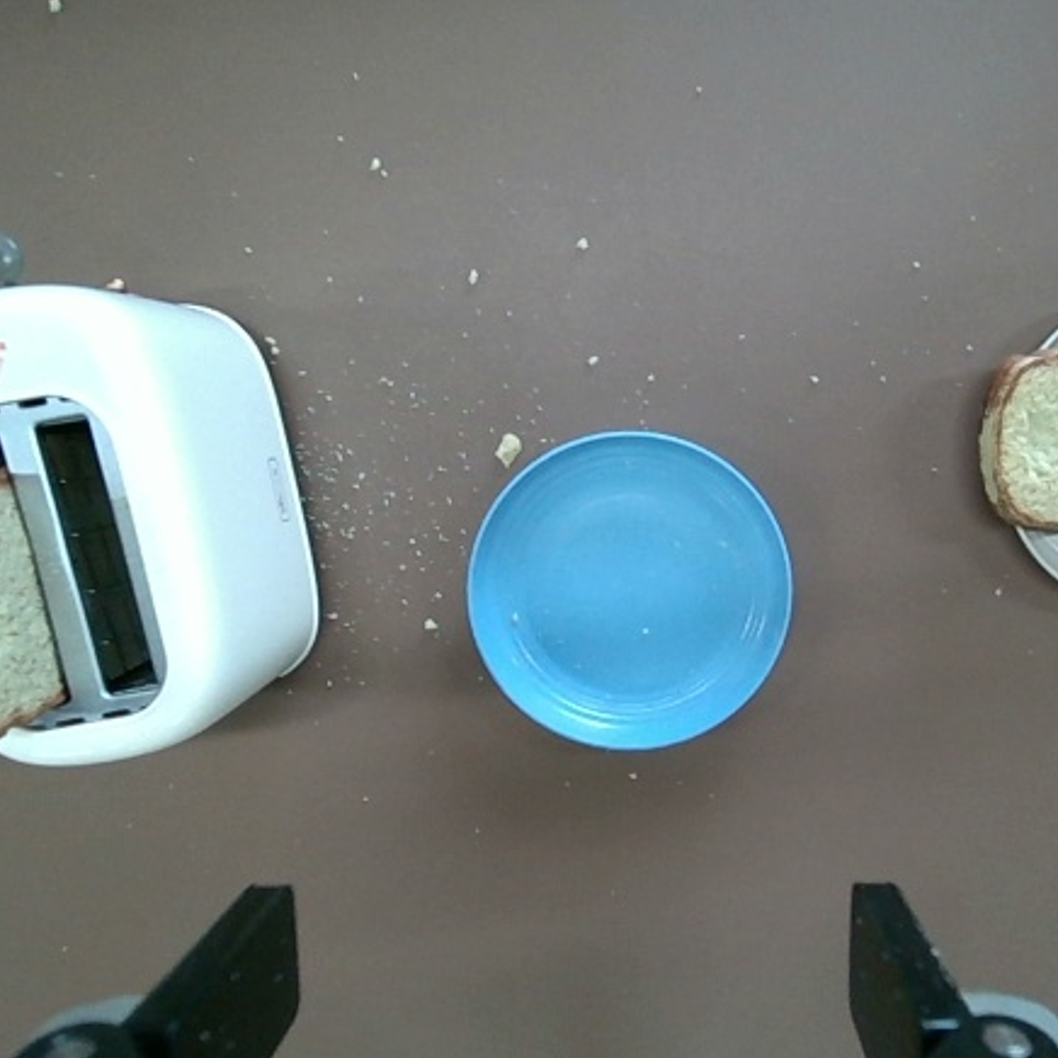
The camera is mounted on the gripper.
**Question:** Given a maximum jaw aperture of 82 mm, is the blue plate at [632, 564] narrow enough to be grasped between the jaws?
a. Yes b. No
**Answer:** b

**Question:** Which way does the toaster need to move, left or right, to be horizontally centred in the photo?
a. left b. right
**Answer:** b

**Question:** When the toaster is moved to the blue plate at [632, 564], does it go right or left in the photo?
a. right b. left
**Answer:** a

